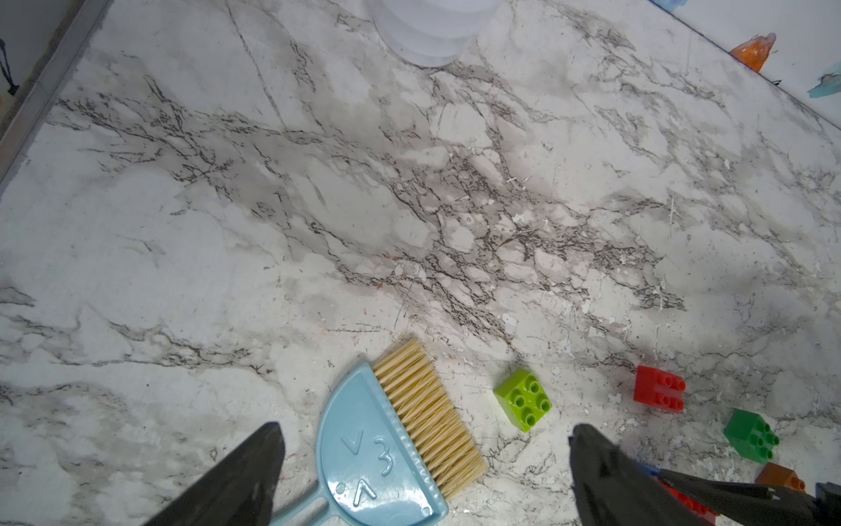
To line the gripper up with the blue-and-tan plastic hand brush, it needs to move 0.04 m left.
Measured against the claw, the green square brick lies right.
